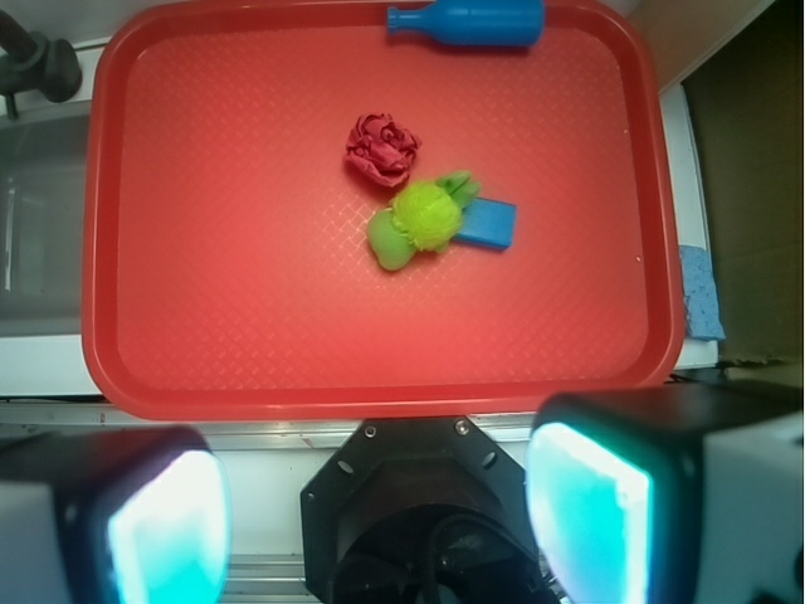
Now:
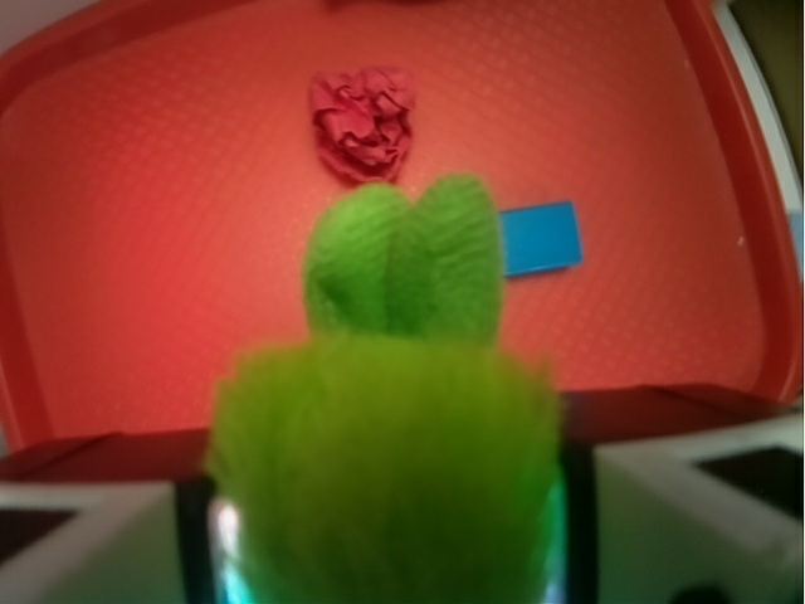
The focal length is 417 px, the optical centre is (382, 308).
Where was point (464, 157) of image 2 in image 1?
[453, 160]
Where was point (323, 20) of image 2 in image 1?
[381, 52]
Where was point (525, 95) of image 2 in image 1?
[503, 128]
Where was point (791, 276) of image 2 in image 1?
[673, 288]
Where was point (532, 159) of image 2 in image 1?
[499, 171]
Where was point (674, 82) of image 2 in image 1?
[612, 140]
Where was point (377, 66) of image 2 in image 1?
[409, 89]
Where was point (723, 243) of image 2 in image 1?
[625, 257]
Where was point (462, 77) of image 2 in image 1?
[464, 108]
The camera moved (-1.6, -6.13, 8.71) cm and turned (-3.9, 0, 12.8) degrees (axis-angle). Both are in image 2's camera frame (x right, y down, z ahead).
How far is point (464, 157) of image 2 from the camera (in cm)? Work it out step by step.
Match in image 1: (453, 160)
Lens distortion: small
With the camera's turn undone = (453, 160) rotated by (3.9, 0, -12.8) degrees = (416, 115)
Parallax in x = 416 − 464 = -48 px
Pixels from centre = 416 − 382 = 34 px
Depth = (focal length × move right − pixels from centre × move ahead) / parallax = (417 × (-1.6) − 34 × 8.71) / (-48) = (-667.2 − 296.14) / (-48) = -963.34 / (-48) = 20.1 cm
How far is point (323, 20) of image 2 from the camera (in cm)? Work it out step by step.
Match in image 1: (381, 52)
Lens distortion: too large to triangulate
Estimated depth ≈ 20.4 cm
